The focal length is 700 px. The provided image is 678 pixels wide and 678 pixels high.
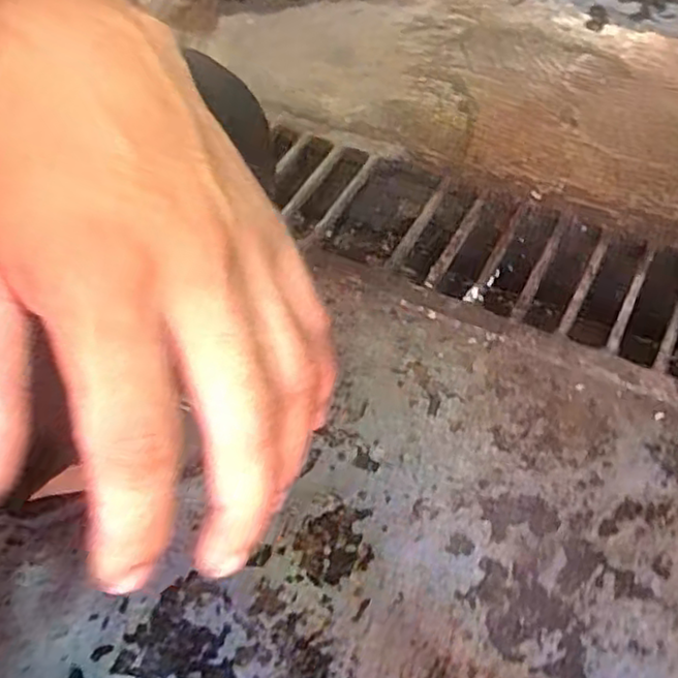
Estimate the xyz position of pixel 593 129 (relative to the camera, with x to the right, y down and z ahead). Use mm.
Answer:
(314, -258, 810)

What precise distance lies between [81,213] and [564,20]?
0.931m

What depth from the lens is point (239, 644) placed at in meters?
0.597

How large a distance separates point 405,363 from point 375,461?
4.03 inches

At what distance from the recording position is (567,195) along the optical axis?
2.537 ft

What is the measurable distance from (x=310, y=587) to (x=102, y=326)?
485 mm

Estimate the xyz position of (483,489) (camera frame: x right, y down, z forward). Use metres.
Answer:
(0.130, 0.132, 0.620)

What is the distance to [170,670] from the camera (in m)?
0.597

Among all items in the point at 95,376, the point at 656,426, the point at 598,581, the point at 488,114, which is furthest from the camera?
the point at 488,114

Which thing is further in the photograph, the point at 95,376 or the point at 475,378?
the point at 475,378

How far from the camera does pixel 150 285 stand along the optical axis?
178 mm

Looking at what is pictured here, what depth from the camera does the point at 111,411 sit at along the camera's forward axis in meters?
0.175

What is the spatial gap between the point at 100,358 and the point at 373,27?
0.953m

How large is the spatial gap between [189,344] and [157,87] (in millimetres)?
78

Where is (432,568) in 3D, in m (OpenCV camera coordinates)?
(0.081, 0.190, 0.595)

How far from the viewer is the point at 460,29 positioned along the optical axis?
0.948 m

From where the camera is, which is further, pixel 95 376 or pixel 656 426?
pixel 656 426

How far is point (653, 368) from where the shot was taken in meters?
0.648

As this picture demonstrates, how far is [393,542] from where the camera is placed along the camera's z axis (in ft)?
2.013

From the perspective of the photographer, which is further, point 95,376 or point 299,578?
point 299,578

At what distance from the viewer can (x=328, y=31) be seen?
1.010m

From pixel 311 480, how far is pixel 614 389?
0.294 m

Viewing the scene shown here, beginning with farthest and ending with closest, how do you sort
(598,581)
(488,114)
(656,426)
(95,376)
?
(488,114) → (656,426) → (598,581) → (95,376)
